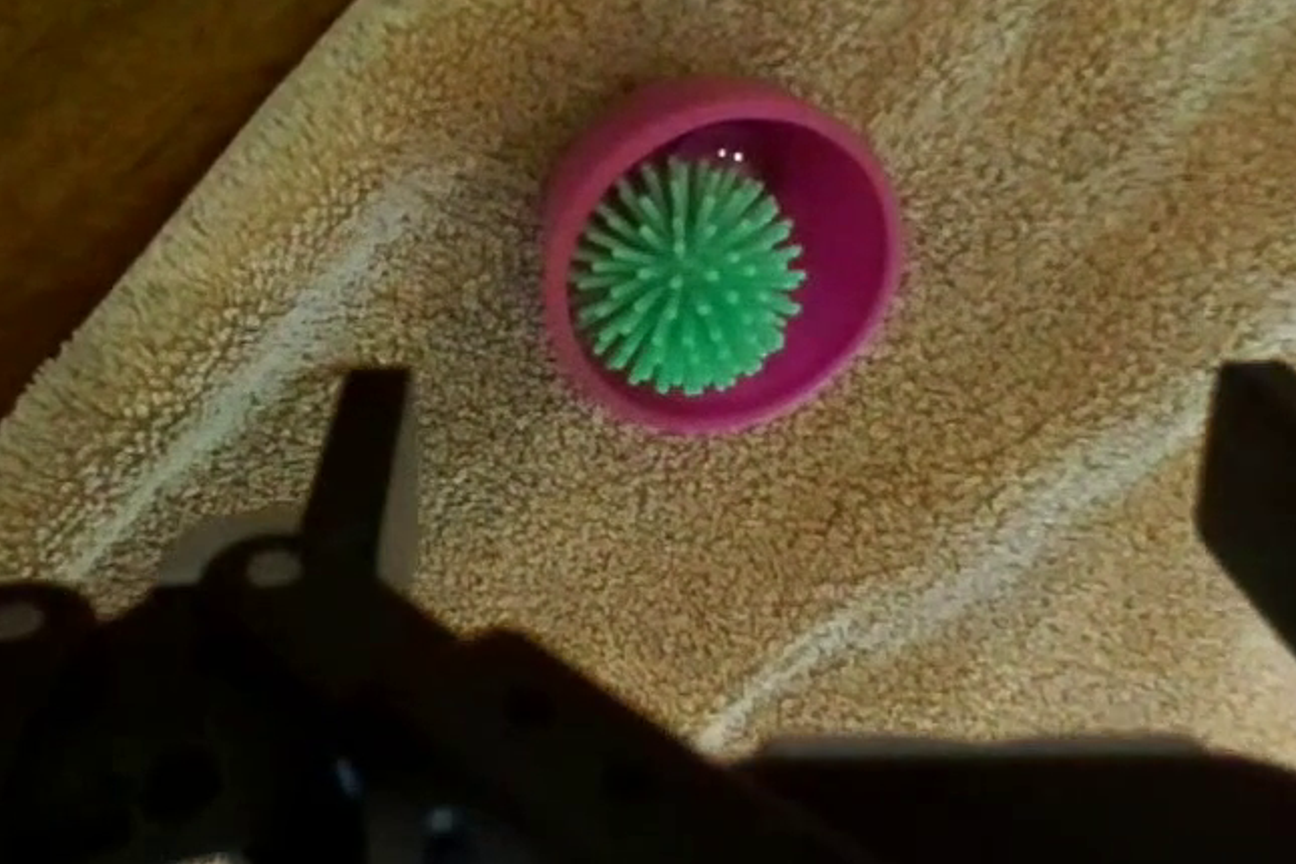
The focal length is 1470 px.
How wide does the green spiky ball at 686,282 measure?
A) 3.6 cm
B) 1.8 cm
A)
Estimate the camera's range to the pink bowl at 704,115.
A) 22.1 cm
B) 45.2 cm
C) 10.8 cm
A)
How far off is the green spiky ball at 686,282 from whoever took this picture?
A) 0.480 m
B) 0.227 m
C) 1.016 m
B)
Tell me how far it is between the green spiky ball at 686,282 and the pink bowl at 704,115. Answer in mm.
26 mm
